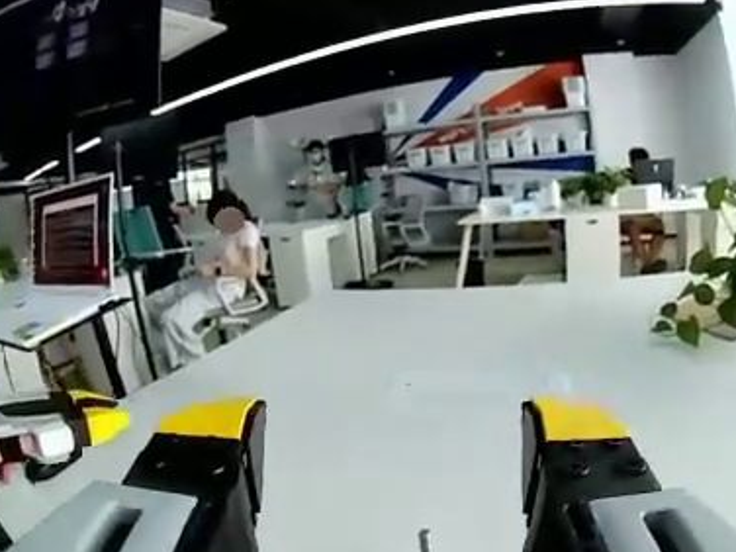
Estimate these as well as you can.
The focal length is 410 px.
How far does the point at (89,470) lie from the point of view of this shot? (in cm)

Around 41.7cm.

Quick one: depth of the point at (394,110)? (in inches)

Around 231.6in.

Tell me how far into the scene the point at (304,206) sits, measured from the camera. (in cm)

Around 585.4cm.

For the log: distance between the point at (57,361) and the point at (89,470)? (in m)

Around 2.494m.

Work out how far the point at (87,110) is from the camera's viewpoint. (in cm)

Around 63.7cm.

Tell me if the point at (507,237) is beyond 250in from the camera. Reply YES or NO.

NO.

